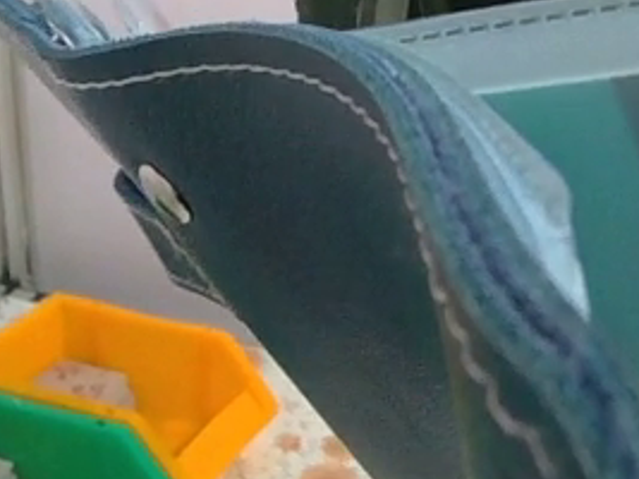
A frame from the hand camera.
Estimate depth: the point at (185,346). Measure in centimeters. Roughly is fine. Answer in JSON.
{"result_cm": 77}
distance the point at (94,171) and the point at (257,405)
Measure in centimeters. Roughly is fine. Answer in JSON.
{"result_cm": 32}
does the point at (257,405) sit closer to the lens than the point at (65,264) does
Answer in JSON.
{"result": true}
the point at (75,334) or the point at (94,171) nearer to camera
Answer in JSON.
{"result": "point at (75,334)"}
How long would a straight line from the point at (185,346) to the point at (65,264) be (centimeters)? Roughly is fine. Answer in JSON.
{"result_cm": 29}
